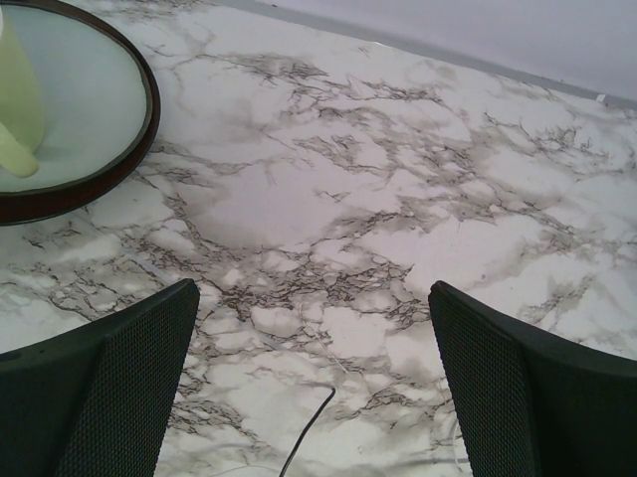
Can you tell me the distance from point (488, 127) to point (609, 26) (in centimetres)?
24.5

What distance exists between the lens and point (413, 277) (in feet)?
1.18

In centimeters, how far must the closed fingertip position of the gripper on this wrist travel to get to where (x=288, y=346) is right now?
16.6

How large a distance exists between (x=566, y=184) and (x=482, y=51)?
0.21 m

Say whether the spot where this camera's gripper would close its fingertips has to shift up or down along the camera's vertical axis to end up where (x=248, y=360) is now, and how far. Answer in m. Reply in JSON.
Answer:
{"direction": "down", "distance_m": 0.072}

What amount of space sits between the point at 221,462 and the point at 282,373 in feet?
0.23

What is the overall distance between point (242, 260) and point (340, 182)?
0.405 ft

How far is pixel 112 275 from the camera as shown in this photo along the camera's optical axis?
283 mm

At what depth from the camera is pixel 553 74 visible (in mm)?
559

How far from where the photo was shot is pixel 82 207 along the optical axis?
29.3 centimetres

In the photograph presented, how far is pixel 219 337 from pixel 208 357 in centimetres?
1.6

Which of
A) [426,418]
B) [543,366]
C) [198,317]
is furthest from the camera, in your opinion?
[426,418]

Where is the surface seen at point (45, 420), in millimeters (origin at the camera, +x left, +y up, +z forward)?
(48, -32, 67)

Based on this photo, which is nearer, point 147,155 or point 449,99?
point 147,155

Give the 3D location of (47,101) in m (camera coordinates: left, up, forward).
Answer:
(0.206, 0.105, 0.293)

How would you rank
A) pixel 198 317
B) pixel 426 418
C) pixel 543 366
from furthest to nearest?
pixel 426 418, pixel 198 317, pixel 543 366

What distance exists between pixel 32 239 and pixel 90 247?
3.8 cm

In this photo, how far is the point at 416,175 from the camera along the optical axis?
1.328ft

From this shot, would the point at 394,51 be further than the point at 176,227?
Yes

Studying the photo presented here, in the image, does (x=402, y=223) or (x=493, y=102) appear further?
(x=493, y=102)

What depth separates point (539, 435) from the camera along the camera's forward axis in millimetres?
77

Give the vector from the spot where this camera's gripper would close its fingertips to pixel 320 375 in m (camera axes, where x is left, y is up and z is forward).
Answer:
(-0.008, -0.087, 0.152)

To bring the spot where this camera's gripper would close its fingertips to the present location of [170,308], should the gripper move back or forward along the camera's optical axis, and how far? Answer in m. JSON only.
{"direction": "back", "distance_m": 0.026}

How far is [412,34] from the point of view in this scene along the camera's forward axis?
1.612ft

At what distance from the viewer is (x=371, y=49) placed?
455 mm

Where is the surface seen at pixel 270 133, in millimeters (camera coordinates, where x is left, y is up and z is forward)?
(46, 101, 369)

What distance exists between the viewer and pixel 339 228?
0.35 m
